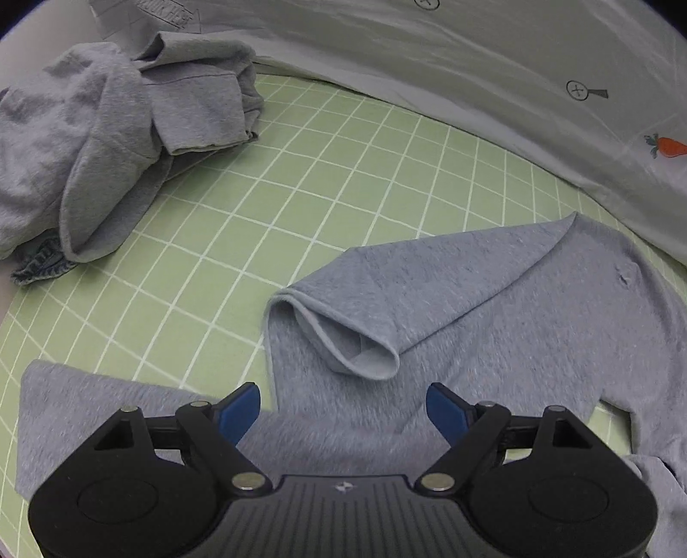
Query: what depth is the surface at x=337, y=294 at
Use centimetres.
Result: I'd say 22.0 cm.
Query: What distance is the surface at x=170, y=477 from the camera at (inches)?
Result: Roughly 2.2 in from the viewpoint.
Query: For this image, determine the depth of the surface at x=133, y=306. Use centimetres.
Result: Depth: 21.0 cm.
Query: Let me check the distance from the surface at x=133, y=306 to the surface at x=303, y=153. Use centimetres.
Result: Straight line: 21.0 cm.
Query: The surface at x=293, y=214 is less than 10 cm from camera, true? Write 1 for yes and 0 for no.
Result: 0
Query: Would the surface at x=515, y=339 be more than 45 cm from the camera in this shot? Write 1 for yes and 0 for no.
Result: 0
